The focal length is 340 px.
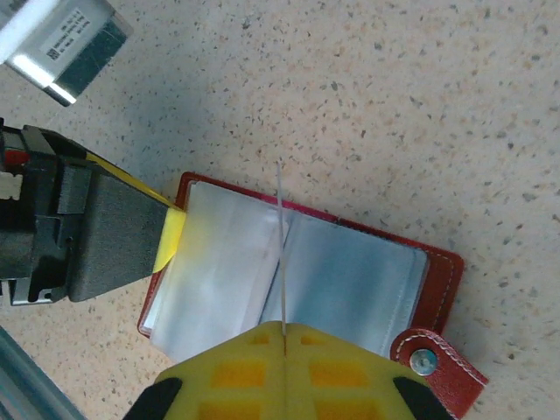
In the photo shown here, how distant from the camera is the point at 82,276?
14.7cm

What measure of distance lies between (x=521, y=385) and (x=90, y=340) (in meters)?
0.253

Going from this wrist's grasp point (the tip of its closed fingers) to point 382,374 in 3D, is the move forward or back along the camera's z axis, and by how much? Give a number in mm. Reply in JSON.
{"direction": "back", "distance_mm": 29}

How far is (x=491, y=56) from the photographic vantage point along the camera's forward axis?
139mm

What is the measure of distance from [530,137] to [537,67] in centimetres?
2.7

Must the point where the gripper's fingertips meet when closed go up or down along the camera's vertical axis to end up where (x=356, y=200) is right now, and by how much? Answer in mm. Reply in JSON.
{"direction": "up", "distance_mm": 41}

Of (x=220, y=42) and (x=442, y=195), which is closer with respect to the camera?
(x=442, y=195)

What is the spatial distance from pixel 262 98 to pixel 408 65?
0.250 ft

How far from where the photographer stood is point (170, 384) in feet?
0.202

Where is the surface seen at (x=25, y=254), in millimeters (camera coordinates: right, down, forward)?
(-90, 14, 119)

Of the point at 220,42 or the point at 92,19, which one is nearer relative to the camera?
the point at 92,19

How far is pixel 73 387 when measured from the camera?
0.246m

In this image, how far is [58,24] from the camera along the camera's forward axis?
11.8cm

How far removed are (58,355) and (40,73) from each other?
224 millimetres

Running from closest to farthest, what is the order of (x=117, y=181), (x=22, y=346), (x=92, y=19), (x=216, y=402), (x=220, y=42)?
(x=216, y=402)
(x=92, y=19)
(x=117, y=181)
(x=220, y=42)
(x=22, y=346)

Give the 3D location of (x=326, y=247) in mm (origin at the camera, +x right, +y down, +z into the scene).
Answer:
(20, 15, 152)

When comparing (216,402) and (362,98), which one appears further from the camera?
(362,98)

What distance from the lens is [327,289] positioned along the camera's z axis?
150mm

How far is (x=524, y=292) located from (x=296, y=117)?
0.415 ft

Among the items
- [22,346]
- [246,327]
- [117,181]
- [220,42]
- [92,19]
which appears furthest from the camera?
[22,346]

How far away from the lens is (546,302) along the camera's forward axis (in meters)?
0.125

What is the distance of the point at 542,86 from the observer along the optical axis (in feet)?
0.428

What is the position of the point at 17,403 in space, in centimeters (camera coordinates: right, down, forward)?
(-21.4, 15.5, 27.6)

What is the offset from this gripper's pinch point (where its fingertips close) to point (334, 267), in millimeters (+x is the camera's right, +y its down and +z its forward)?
(22, -11, 56)

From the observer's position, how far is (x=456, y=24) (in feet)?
0.479

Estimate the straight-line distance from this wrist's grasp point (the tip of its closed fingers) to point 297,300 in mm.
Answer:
63

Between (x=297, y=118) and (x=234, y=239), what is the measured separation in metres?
0.070
